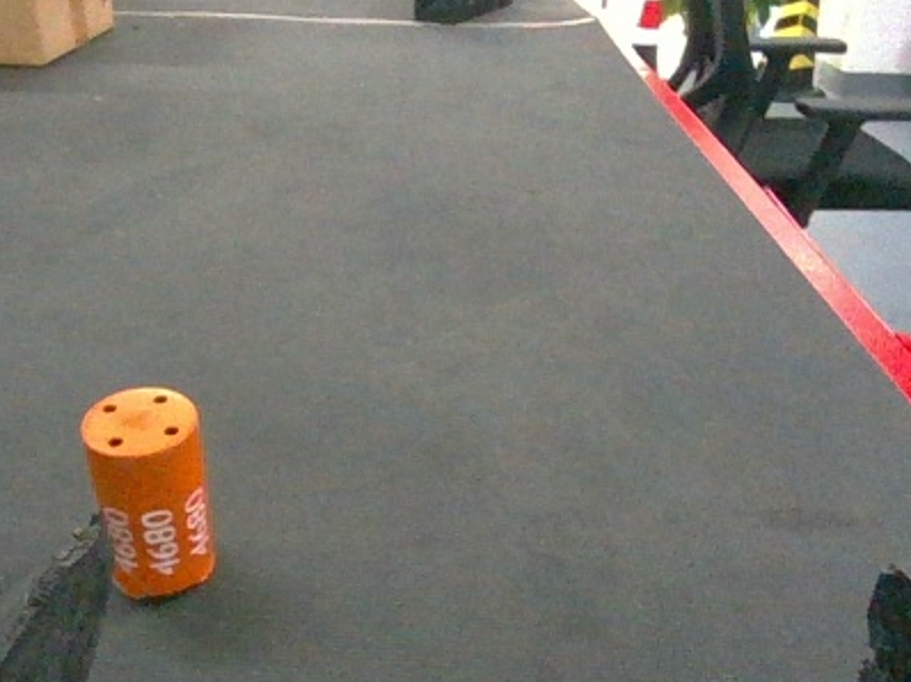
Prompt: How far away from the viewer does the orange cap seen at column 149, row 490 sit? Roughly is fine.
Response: 14 inches.

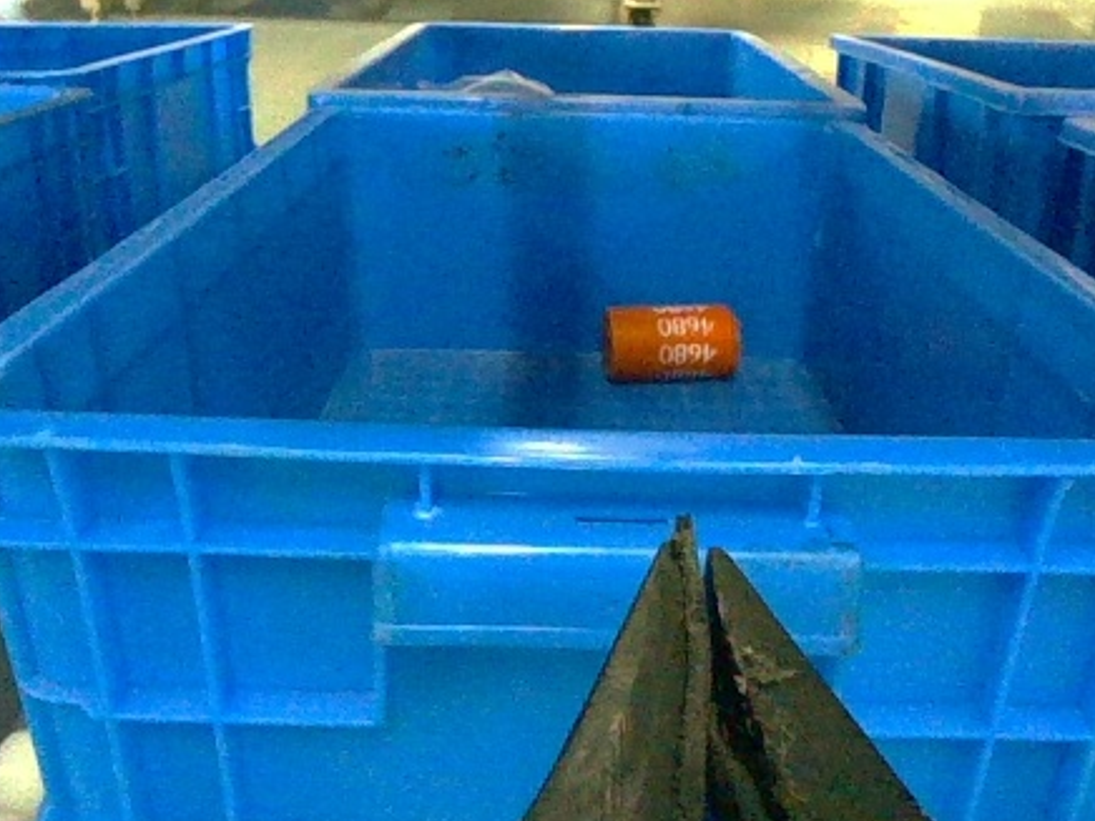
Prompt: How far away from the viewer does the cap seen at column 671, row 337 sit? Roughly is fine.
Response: 24 inches.

